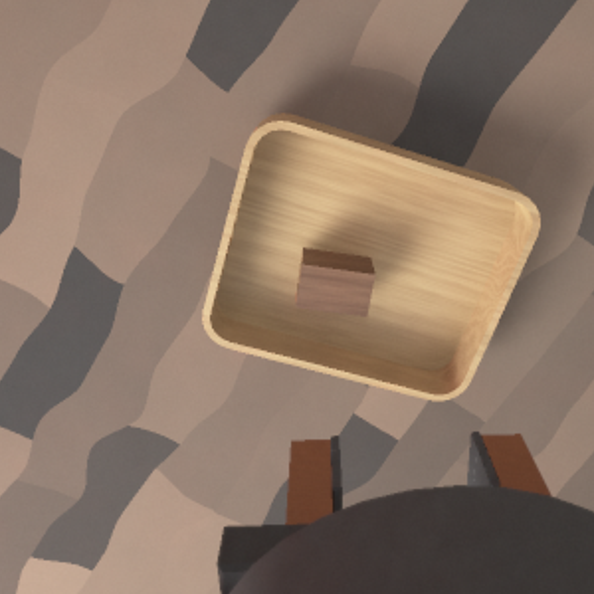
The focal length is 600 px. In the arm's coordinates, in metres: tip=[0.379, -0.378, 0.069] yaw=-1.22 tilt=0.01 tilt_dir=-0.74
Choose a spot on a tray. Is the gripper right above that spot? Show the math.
Tray: pixel (387, 220)
Spot straight below the gripper: (364, 287)
Error right in the picture: about 0.011 m
Error up in the picture: about 0.022 m
Picture right, in the arm's axes = (cos(yaw), sin(yaw)) = (cos(-1.22), sin(-1.22)) = (0.344, -0.939)
Picture up, in the arm's axes = (-sin(yaw), cos(yaw)) = (0.939, 0.344)
Move = error right * picture right + error up * picture up = 0.011 * (0.344, -0.939) + 0.022 * (0.939, 0.344) = (0.024, -0.003) m
Target = tip + move = (0.379, -0.378) + (0.024, -0.003) = (0.403, -0.381) m
Length of the move = sqrt(0.024^2 + (-0.003)^2) = 0.024 m
Lined up (within 0.02 m)? 0.024 >= 0.02, so no
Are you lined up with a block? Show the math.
Block: pixel (335, 282)
Spot straight below the gripper: (364, 287)
Error right in the picture: about -0.013 m
Error up in the picture: about 0.004 m
Picture right, in the arm's axes = (cos(yaw), sin(yaw)) = (cos(-1.22), sin(-1.22)) = (0.344, -0.939)
Picture up, in the arm's axes = (-sin(yaw), cos(yaw)) = (0.939, 0.344)
Move = error right * picture right + error up * picture up = -0.013 * (0.344, -0.939) + 0.004 * (0.939, 0.344) = (-0.001, 0.014) m
Target = tip + move = (0.379, -0.378) + (-0.001, 0.014) = (0.378, -0.364) m
Length of the move = sqrt((-0.001)^2 + 0.014^2) = 0.014 m
Lined up (within 0.02 m)? 0.014 < 0.02, so yes
